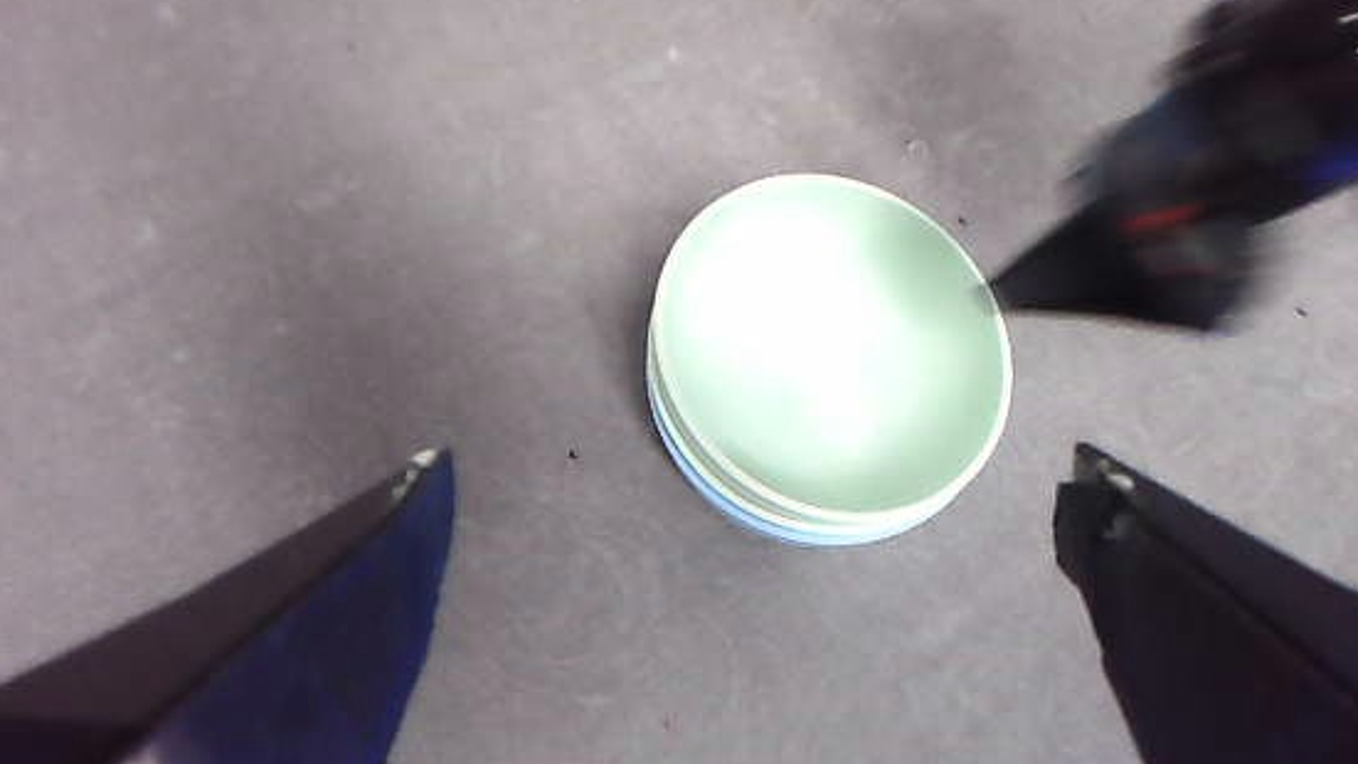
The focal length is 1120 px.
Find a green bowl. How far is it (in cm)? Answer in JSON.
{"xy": [826, 333], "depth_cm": 49.7}
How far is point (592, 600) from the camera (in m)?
0.44
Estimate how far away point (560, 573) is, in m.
0.44
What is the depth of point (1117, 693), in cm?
11.6
